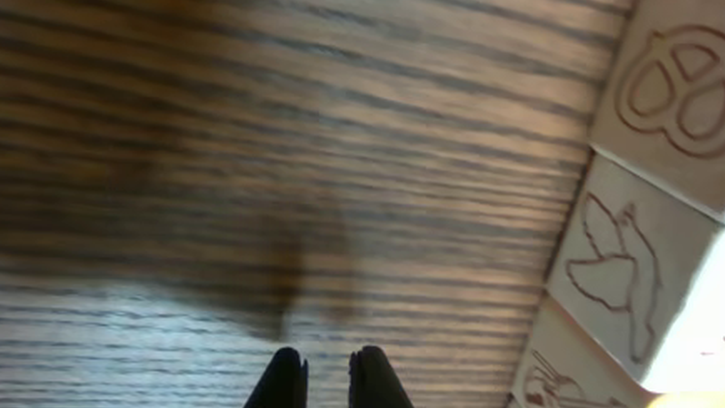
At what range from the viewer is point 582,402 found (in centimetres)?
10.6

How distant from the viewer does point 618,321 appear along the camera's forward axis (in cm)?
9.6

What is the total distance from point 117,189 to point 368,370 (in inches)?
1.87

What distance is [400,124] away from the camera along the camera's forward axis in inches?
3.54

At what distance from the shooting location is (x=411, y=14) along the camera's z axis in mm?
82

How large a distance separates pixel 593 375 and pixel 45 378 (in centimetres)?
9.9

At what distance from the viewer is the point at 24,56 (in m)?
0.07

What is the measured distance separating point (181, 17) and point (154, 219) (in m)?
0.03

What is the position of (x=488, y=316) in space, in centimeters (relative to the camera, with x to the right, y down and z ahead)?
(2.6, 2.3, 11.6)

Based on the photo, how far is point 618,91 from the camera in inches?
3.73

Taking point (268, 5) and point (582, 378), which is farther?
point (582, 378)

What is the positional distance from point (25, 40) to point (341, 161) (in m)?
0.05

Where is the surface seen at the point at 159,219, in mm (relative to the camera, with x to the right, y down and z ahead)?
(-33, 3, 86)

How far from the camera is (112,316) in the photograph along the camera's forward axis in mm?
91

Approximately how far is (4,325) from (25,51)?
1.84 inches

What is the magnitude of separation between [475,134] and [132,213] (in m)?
0.06

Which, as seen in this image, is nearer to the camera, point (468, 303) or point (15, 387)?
point (15, 387)

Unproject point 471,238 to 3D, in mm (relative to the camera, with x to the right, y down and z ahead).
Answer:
(21, 6, 105)

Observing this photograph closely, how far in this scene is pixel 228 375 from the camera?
0.343 ft

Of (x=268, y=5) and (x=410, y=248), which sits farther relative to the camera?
(x=410, y=248)

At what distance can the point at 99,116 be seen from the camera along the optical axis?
0.08m
